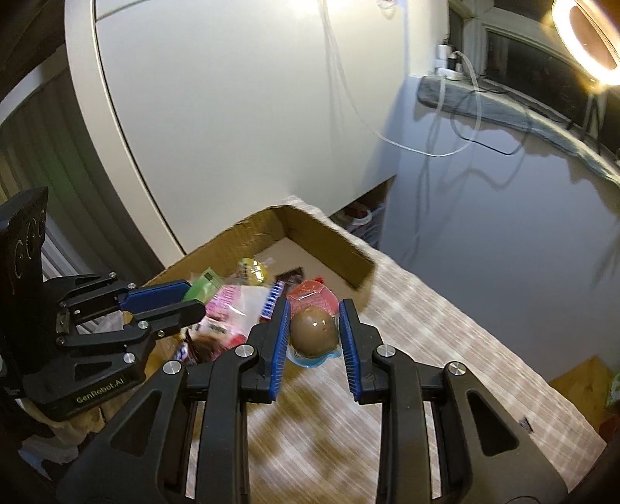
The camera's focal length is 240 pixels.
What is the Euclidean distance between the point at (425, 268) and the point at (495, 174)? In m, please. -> About 0.453 m.
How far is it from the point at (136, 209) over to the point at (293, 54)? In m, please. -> approx 0.332 m
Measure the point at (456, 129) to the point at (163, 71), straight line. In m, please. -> About 0.612 m apart.
